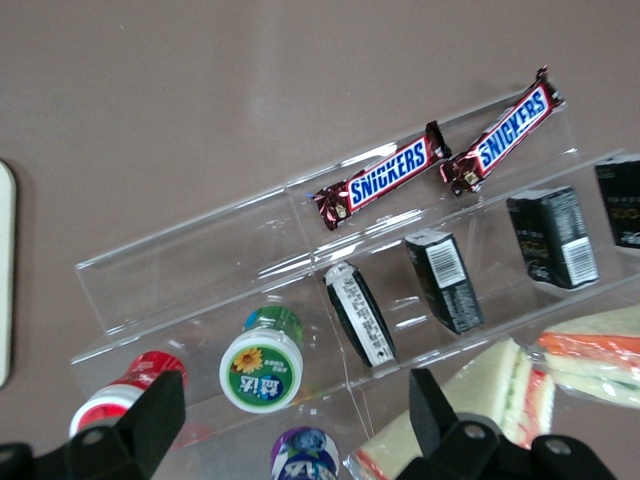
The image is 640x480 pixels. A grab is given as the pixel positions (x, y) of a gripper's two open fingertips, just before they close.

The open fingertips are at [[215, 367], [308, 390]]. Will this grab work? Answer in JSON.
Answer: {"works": true}

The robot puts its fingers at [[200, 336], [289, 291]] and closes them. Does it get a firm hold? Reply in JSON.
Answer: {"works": false, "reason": "slips"}

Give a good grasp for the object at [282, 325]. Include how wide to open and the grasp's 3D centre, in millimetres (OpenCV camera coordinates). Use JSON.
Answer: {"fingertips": [[217, 340], [315, 374]], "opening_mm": 77, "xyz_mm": [-43, 87, 286]}

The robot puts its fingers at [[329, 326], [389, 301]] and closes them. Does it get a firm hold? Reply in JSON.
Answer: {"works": true}

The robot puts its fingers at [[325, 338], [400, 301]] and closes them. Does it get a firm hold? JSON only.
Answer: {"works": true}

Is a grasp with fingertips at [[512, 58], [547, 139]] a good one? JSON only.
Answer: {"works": false, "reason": "off_balance"}

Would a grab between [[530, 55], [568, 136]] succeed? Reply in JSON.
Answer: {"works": false, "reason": "off_balance"}

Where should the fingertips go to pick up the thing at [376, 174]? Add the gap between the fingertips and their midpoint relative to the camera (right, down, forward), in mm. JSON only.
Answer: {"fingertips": [[419, 122], [456, 202]], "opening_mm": 90, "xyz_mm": [116, -79, 393]}

